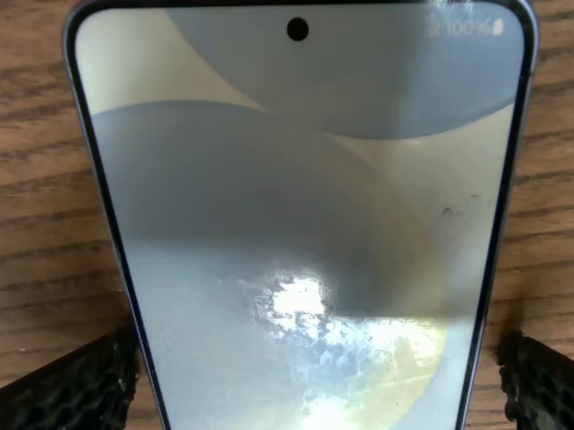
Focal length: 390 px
[request] Check if the spot at [90, 59] is closer to camera than the spot at [410, 386]. Yes or no?
[reply] Yes
[request] How far into the scene is the spot at [275, 290], counting from the camera? (Unit: inches) Round it.
[reply] Approx. 3 inches
[request] Estimate the true distance between the spot at [90, 59] and the spot at [0, 406]. (Unit: inches) Round it.
[reply] Approx. 2 inches
[request] Give the 3D distance separating the spot at [275, 290] and the spot at [443, 87]. (Unit: inches) Round it.
[reply] Approx. 2 inches
